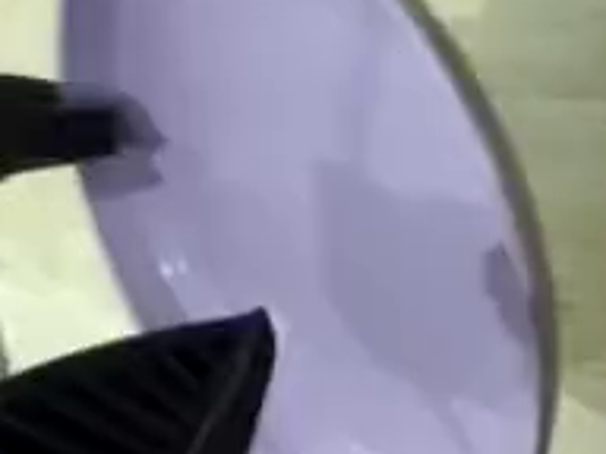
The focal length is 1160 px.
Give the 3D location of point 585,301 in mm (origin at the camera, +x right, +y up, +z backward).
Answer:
(93, -25, -373)

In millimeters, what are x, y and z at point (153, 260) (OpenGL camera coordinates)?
(-41, -9, -338)

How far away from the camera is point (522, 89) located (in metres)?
0.387

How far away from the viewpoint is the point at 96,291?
26.03 inches

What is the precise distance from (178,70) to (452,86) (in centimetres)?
11.3

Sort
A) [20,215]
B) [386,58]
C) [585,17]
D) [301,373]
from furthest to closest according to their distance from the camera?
[20,215]
[585,17]
[301,373]
[386,58]

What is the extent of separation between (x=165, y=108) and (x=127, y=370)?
0.488 ft

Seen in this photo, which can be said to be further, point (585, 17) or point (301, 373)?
point (585, 17)

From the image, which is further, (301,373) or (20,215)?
(20,215)

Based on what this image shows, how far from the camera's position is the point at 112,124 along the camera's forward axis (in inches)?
12.72

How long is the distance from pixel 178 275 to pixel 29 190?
0.398 meters

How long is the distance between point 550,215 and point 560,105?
38 millimetres

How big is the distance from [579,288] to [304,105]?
0.146 m

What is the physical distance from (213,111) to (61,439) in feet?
0.492

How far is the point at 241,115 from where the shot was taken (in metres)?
0.293

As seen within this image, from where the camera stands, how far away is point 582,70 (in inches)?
14.33

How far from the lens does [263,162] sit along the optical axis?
0.965 feet

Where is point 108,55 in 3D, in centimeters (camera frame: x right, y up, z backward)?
(-4.9, 4.5, -31.3)

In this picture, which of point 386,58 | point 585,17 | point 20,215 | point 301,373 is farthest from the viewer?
point 20,215

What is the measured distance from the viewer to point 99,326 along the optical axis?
66.3 centimetres

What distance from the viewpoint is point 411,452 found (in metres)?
0.271

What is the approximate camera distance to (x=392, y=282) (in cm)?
26.3

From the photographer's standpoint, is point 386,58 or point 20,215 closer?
point 386,58
